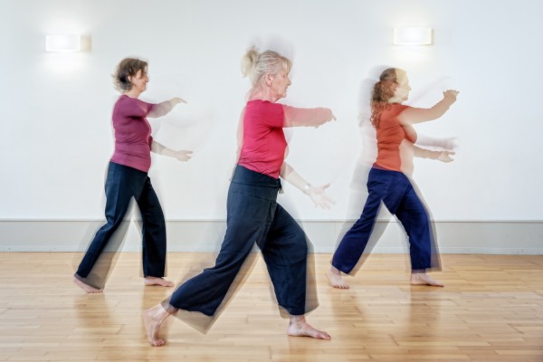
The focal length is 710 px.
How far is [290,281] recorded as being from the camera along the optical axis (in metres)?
3.09

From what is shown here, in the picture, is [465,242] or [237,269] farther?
[465,242]

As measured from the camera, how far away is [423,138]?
545 cm

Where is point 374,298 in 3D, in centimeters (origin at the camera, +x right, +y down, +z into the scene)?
(57, 65, 397)

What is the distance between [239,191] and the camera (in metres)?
2.92

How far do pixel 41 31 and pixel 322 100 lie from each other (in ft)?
7.42

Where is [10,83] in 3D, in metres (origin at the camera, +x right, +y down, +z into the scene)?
(-2.04, -0.76, 5.57)

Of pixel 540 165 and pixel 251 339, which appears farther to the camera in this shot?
pixel 540 165

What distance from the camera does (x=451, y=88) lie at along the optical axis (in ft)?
18.2

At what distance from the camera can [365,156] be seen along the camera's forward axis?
5570 millimetres

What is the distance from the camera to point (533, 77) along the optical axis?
18.3 feet

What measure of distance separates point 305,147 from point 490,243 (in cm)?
166

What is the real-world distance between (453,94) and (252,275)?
173 cm

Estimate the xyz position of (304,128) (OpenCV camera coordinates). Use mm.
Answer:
(258, -414, 5562)

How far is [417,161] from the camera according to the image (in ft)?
18.4

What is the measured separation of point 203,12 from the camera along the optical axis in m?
5.56

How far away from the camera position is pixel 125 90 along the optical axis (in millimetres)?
4109

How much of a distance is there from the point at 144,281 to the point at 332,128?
6.77 feet

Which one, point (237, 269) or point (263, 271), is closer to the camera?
point (237, 269)

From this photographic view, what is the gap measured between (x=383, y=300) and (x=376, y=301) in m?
0.06

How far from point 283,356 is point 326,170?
9.40 ft
